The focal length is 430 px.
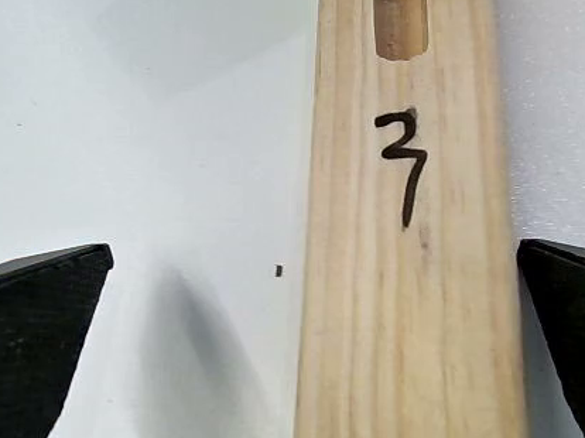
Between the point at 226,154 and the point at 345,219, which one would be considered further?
the point at 226,154

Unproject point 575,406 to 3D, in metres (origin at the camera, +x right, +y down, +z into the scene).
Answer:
(0.051, 0.034, 0.074)

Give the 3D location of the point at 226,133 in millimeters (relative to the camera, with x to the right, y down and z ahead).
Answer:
(-19, -25, 129)

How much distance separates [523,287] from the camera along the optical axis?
9.2 centimetres

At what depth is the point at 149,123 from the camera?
13.7 centimetres

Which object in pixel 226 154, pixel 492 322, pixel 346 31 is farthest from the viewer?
pixel 226 154

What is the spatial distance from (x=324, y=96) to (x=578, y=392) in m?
0.07

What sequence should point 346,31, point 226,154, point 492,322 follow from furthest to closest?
point 226,154, point 346,31, point 492,322

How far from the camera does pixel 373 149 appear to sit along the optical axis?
0.09 metres

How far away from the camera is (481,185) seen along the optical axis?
7.7 cm

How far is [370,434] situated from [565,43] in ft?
0.36

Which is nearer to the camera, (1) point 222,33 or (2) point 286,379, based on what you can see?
(2) point 286,379

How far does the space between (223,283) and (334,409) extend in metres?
0.05

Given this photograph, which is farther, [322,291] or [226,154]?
[226,154]

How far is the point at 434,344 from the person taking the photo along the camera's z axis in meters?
0.07

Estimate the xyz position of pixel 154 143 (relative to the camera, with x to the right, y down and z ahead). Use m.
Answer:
(-0.042, -0.023, 0.134)

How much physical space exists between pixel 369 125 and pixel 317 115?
1.2cm

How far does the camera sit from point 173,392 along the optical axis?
110mm

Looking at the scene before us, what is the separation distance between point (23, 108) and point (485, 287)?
156 millimetres

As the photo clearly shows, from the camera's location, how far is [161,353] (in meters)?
0.11

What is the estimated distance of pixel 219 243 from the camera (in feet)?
0.39

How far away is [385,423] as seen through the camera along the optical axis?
6.8 centimetres

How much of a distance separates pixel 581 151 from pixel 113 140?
5.23 inches
